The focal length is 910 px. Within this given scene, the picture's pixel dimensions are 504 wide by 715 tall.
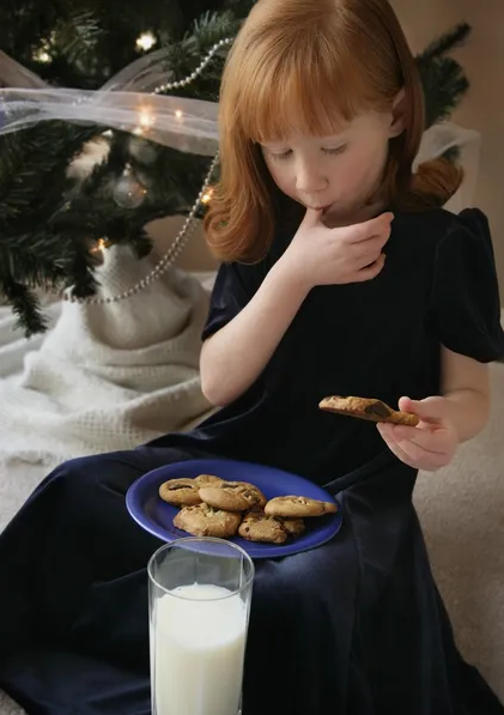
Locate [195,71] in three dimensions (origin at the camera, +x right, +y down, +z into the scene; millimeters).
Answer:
(-70, -355, 1133)

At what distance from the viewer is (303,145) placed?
0.81 metres

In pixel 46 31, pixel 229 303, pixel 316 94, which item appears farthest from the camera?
pixel 46 31

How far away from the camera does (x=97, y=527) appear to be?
0.88 meters

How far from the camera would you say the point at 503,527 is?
3.59ft

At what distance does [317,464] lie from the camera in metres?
0.95

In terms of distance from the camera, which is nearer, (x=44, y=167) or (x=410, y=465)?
(x=410, y=465)

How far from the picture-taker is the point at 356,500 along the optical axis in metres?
0.87

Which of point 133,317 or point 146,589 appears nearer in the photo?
point 146,589

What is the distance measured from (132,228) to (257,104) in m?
0.46

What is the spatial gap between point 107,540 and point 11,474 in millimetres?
402

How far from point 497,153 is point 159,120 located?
0.76 meters

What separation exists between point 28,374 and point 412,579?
29.5 inches

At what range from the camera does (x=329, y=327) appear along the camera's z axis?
926 millimetres

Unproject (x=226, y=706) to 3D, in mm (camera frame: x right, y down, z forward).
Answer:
(-21, 288, 755)

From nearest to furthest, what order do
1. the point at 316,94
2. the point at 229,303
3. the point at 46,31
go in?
the point at 316,94
the point at 229,303
the point at 46,31

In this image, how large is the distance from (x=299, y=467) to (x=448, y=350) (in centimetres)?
20

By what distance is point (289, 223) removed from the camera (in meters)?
0.96

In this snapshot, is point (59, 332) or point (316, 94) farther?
point (59, 332)

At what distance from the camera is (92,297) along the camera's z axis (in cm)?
131

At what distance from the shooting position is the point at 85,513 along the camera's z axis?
881 mm

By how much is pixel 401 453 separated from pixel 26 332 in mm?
575

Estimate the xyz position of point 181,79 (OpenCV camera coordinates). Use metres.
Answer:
(-0.09, -0.36, 1.18)
